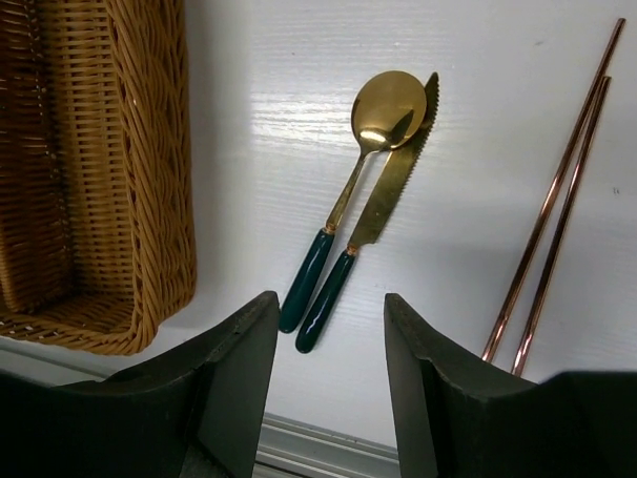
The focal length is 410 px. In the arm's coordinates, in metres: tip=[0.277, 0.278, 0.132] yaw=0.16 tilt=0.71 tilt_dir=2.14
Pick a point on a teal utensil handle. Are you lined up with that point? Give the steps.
Teal utensil handle: pixel (319, 314)
Where the gripper would land if lowered vertically: (398, 239)
Gap right in the image ≈ -0.050 m
Gap up in the image ≈ -0.053 m
Image right, in the arm's axes = (cos(yaw), sin(yaw)) = (cos(0.16), sin(0.16)) = (0.987, 0.159)
Image up, in the arm's axes = (-sin(yaw), cos(yaw)) = (-0.159, 0.987)
Move = gap right × image right + gap up × image up = -0.050 × (0.987, 0.159) + (-0.053) × (-0.159, 0.987) = (-0.041, -0.060) m
New position = tip + move = (0.277, 0.278) + (-0.041, -0.060) = (0.236, 0.218) m
Length of the move = √((-0.041)² + (-0.060)²) = 0.073 m
Lined up (within 0.02 m)? 0.073 ≥ 0.02, so no
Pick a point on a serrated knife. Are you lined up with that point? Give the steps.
Serrated knife: pixel (401, 163)
Where the gripper would land if lowered vertically: (398, 239)
Gap right in the image ≈ 0.000 m
Gap up in the image ≈ 0.047 m
Image right, in the arm's axes = (cos(yaw), sin(yaw)) = (cos(0.16), sin(0.16)) = (0.987, 0.159)
Image up, in the arm's axes = (-sin(yaw), cos(yaw)) = (-0.159, 0.987)
Move = gap right × image right + gap up × image up = 0.000 × (0.987, 0.159) + 0.047 × (-0.159, 0.987) = (-0.007, 0.046) m
New position = tip + move = (0.277, 0.278) + (-0.007, 0.046) = (0.270, 0.324) m
Length of the move = √((-0.007)² + 0.046²) = 0.047 m
Lined up (within 0.02 m)? 0.047 ≥ 0.02, so no
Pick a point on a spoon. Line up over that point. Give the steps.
Spoon: pixel (391, 104)
Where the gripper would land if lowered vertically: (398, 239)
Gap right in the image ≈ -0.005 m
Gap up in the image ≈ 0.079 m
Image right, in the arm's axes = (cos(yaw), sin(yaw)) = (cos(0.16), sin(0.16)) = (0.987, 0.159)
Image up, in the arm's axes = (-sin(yaw), cos(yaw)) = (-0.159, 0.987)
Move = gap right × image right + gap up × image up = -0.005 × (0.987, 0.159) + 0.079 × (-0.159, 0.987) = (-0.017, 0.077) m
New position = tip + move = (0.277, 0.278) + (-0.017, 0.077) = (0.260, 0.355) m
Length of the move = √((-0.017)² + 0.077²) = 0.079 m
Lined up before the move (within 0.02 m)? 0.079 ≥ 0.02, so no
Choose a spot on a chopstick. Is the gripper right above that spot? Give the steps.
Chopstick: pixel (517, 283)
Where the gripper would land if lowered vertically: (398, 239)
Gap right in the image ≈ 0.070 m
Gap up in the image ≈ -0.022 m
Image right, in the arm's axes = (cos(yaw), sin(yaw)) = (cos(0.16), sin(0.16)) = (0.987, 0.159)
Image up, in the arm's axes = (-sin(yaw), cos(yaw)) = (-0.159, 0.987)
Move = gap right × image right + gap up × image up = 0.070 × (0.987, 0.159) + (-0.022) × (-0.159, 0.987) = (0.073, -0.011) m
New position = tip + move = (0.277, 0.278) + (0.073, -0.011) = (0.350, 0.267) m
Length of the move = √(0.073² + (-0.011)²) = 0.074 m
Lined up (within 0.02 m)? 0.074 ≥ 0.02, so no
